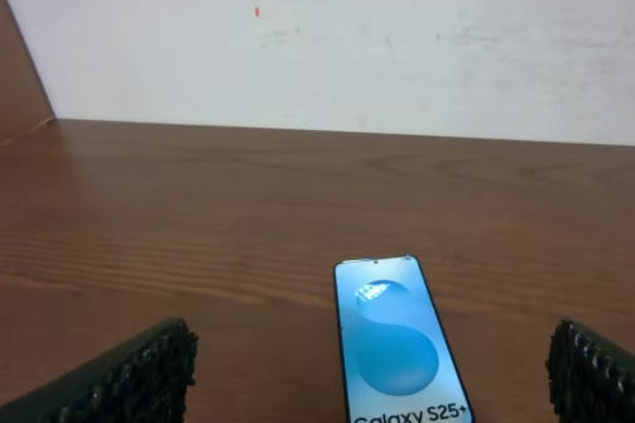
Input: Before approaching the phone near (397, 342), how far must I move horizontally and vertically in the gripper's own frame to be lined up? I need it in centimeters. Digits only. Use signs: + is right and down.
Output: 2, 15
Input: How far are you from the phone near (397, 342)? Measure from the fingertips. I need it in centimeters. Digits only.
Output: 20
